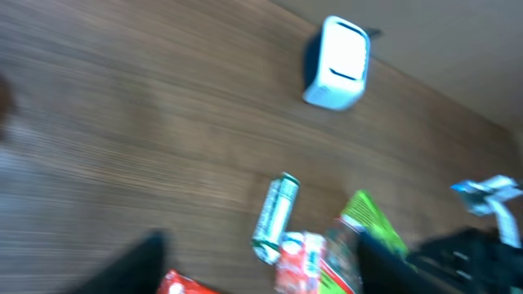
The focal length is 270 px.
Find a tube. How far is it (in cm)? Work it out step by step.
Position in the image: (276, 214)
Opposite edges: (261, 260), (287, 173)
Apparent size = sqrt((287 - 261)**2 + (260 - 173)**2) = 91 px
True size ~ 11.2 cm
Distance = focal length * true size / apparent size = 270 * 11.2 / 91 = 33.2 cm
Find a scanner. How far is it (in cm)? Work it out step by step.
Position in the image: (337, 60)
Opposite edges: (325, 108), (347, 20)
Apparent size = sqrt((347 - 325)**2 + (108 - 20)**2) = 91 px
True size ~ 14.2 cm
Distance = focal length * true size / apparent size = 270 * 14.2 / 91 = 42.1 cm
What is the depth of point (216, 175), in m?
0.34
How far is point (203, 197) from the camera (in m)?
0.32
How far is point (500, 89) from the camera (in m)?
0.65
